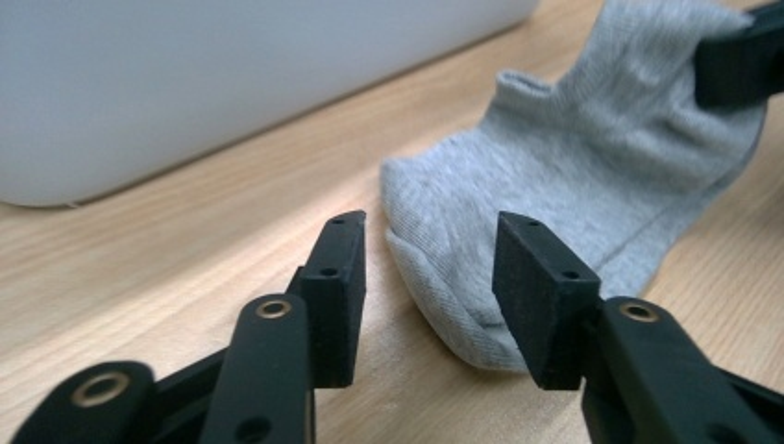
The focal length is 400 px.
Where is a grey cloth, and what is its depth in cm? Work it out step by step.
Pixel: (594, 152)
Endpoints: (526, 76), (655, 268)
Size in the image = √((655 − 526)² + (268 − 76)²) = 231 px
Actual size ≈ 8.4 cm
Distance from the camera = focal length × actual size / size in the image = 400 × 8.4 / 231 = 14.5 cm
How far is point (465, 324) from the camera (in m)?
0.098
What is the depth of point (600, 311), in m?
0.067
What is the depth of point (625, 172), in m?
0.152
